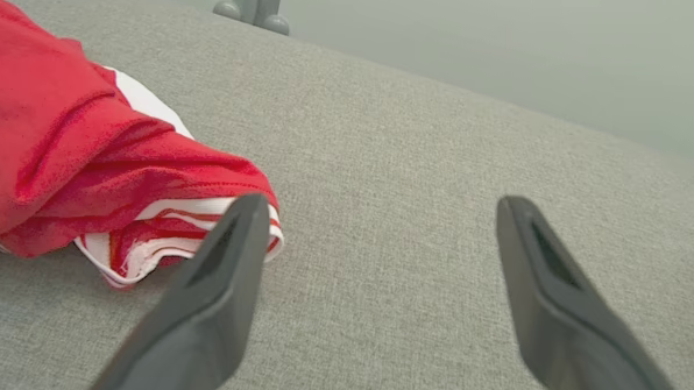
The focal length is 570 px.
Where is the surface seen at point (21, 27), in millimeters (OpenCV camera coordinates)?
(-124, -64, 215)

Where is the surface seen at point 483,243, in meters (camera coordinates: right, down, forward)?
(0.077, 0.028, 0.319)

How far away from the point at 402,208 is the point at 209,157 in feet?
0.427

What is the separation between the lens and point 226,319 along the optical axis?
79 millimetres

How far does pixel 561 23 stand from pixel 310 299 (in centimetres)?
61.7

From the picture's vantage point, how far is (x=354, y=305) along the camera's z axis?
266mm

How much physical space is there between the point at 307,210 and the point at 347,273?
4.4cm

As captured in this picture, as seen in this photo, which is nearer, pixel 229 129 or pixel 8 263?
pixel 8 263

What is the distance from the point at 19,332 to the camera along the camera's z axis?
22.4 centimetres

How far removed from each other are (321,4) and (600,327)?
2.440 ft

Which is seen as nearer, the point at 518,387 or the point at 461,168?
the point at 518,387

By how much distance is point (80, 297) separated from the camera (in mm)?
239

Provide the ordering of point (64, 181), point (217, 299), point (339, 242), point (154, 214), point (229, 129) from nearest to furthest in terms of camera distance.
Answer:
point (217, 299), point (64, 181), point (154, 214), point (339, 242), point (229, 129)

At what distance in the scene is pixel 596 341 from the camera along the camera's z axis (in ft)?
0.239

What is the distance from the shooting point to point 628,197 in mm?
408

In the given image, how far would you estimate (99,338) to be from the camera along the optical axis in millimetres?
229

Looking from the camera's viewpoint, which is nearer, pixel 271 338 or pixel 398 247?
pixel 271 338

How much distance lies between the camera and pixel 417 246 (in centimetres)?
30.4

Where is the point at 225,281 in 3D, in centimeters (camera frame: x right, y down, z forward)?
(-1.7, 1.2, 8.0)

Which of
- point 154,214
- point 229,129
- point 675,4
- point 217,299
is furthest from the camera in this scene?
point 675,4

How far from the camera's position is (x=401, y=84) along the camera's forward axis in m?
0.463

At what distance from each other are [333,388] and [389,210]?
0.371 ft

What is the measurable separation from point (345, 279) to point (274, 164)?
0.285 ft
